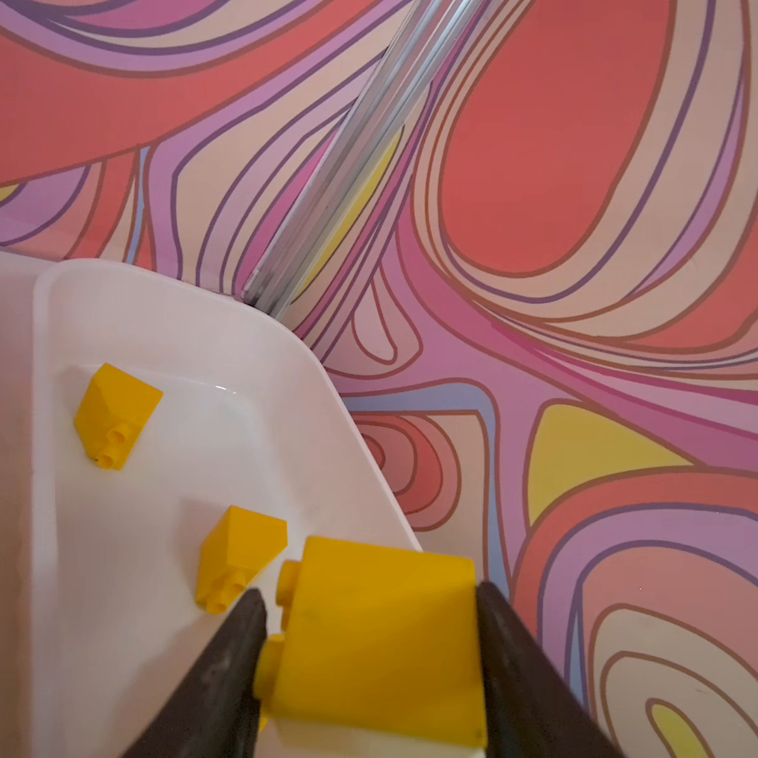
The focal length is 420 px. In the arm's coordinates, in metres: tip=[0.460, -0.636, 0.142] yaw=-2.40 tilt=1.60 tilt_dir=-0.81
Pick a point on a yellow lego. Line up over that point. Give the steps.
Yellow lego: at (374, 659)
Spot straight below the gripper: (360, 617)
Error right in the image ≈ -0.005 m, ignoring height (the point only appears right of the landing spot because of the viewpoint)
Error up in the image ≈ -0.016 m
Image right, in the arm's axes = (cos(yaw), sin(yaw)) = (cos(-2.40), sin(-2.40)) = (-0.737, -0.675)
Image up, in the arm's axes = (-sin(yaw), cos(yaw)) = (0.675, -0.737)
Move = error right × image right + error up × image up = -0.005 × (-0.737, -0.675) + (-0.016) × (0.675, -0.737) = (-0.007, 0.015) m
Goal = tip + move = (0.460, -0.636) + (-0.007, 0.015) = (0.453, -0.621) m
Length of the move = √((-0.007)² + 0.015²) = 0.017 m
Lined up before moving (within 0.02 m)? 0.017 < 0.02, so yes
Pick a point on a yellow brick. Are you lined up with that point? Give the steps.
Yellow brick: at (248, 538)
Spot straight below the gripper: (360, 617)
Error right in the image ≈ -0.002 m
Error up in the image ≈ 0.086 m
Image right, in the arm's axes = (cos(yaw), sin(yaw)) = (cos(-2.40), sin(-2.40)) = (-0.737, -0.675)
Image up, in the arm's axes = (-sin(yaw), cos(yaw)) = (0.675, -0.737)
Move = error right × image right + error up × image up = -0.002 × (-0.737, -0.675) + 0.086 × (0.675, -0.737) = (0.060, -0.062) m
Goal = tip + move = (0.460, -0.636) + (0.060, -0.062) = (0.520, -0.698) m
Length of the move = √(0.060² + (-0.062)²) = 0.086 m
Lined up (within 0.02 m)? 0.086 ≥ 0.02, so no
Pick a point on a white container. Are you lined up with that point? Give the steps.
White container: at (252, 440)
Spot straight below the gripper: (360, 617)
Error right in the image ≈ -0.010 m
Error up in the image ≈ 0.186 m
Image right, in the arm's axes = (cos(yaw), sin(yaw)) = (cos(-2.40), sin(-2.40)) = (-0.737, -0.675)
Image up, in the arm's axes = (-sin(yaw), cos(yaw)) = (0.675, -0.737)
Move = error right × image right + error up × image up = -0.010 × (-0.737, -0.675) + 0.186 × (0.675, -0.737) = (0.133, -0.130) m
Goal = tip + move = (0.460, -0.636) + (0.133, -0.130) = (0.593, -0.766) m
Length of the move = √(0.133² + (-0.130)²) = 0.186 m
Lined up (within 0.02 m)? 0.186 ≥ 0.02, so no
